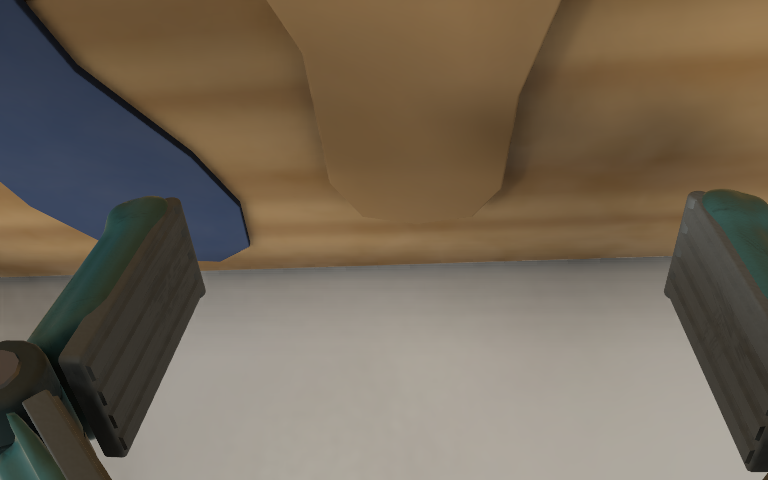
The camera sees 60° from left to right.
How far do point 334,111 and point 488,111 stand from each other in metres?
0.045

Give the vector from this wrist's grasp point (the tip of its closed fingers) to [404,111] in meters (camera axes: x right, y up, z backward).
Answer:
(-0.003, 0.038, -0.059)

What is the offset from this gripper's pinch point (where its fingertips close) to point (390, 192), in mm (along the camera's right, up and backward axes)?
(-6, 17, -106)

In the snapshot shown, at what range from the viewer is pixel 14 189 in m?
0.262

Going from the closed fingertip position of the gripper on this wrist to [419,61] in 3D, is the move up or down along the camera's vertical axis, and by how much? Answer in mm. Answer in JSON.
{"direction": "up", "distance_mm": 47}

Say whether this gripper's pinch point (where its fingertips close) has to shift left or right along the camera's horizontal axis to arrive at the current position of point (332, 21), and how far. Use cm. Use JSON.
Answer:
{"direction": "left", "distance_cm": 2.1}

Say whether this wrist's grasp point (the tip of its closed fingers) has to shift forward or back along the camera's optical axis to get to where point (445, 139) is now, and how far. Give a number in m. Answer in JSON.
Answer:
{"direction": "forward", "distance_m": 0.072}

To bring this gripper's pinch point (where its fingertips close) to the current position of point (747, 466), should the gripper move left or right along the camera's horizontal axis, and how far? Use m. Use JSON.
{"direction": "right", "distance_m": 0.047}

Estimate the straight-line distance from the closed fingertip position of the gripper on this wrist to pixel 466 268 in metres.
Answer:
0.198

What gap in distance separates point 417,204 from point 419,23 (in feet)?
0.319

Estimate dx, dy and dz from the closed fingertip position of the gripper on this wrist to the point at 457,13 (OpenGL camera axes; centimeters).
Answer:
(0.9, 5.4, -2.2)

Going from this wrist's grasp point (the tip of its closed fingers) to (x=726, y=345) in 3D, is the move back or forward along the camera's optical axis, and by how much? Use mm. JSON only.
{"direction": "back", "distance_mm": 26}

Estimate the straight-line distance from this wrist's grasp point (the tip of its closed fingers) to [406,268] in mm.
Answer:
200

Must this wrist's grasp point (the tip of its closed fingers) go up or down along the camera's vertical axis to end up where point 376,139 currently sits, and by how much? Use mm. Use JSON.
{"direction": "up", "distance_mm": 32}

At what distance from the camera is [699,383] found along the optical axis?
29.2 cm

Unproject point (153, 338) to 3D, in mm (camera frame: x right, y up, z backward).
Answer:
(-41, -18, -120)

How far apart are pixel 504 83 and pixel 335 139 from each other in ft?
0.186

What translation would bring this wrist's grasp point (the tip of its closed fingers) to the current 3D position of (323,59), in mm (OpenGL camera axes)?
(-24, 47, -39)

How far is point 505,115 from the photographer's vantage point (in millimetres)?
196

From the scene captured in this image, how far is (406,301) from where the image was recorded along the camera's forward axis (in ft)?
1.079
